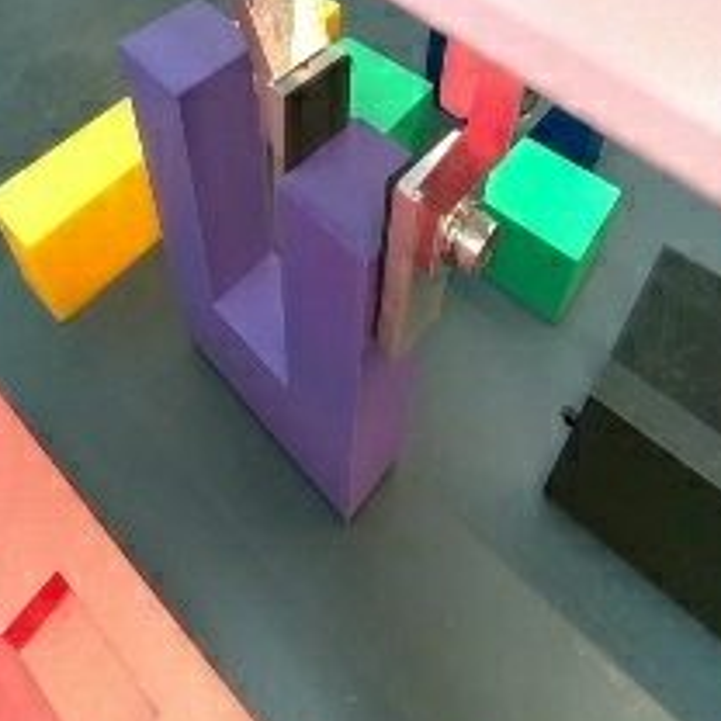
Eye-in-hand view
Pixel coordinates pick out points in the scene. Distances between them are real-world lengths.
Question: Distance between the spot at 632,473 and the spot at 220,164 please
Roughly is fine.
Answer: 16 centimetres.

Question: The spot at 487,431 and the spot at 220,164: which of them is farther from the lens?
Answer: The spot at 487,431.

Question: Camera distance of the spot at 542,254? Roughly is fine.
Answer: 24 centimetres.

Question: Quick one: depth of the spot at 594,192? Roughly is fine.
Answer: 25 centimetres.

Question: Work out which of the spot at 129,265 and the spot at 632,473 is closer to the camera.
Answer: The spot at 632,473.

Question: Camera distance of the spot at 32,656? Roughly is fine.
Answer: 13 centimetres.

